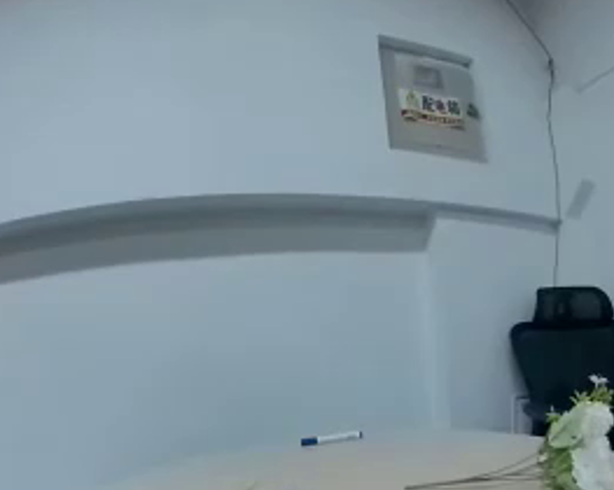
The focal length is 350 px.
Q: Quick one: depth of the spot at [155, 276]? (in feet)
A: 4.1
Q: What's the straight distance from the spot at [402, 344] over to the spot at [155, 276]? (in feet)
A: 3.2
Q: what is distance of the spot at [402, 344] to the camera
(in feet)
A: 4.4
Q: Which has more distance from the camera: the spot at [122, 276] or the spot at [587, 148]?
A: spot at [587, 148]
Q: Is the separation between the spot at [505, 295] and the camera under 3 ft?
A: no
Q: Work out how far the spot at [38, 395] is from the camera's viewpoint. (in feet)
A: 3.5
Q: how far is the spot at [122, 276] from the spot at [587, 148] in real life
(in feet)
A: 6.7
